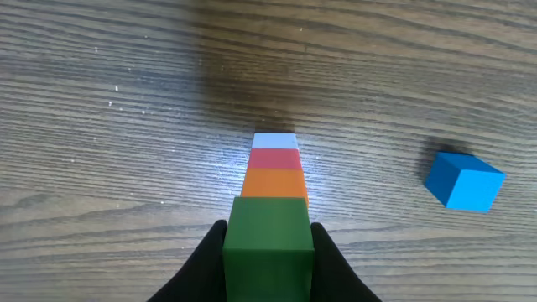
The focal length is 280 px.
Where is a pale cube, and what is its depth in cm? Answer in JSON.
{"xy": [274, 140], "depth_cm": 15.7}
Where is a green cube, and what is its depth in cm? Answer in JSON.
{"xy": [268, 220], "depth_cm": 8.9}
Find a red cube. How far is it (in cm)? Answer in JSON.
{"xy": [275, 158], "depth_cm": 13.4}
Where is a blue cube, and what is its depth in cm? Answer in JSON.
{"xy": [464, 179], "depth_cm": 15.4}
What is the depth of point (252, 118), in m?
0.17
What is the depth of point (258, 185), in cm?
11.0
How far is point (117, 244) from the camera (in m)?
0.21
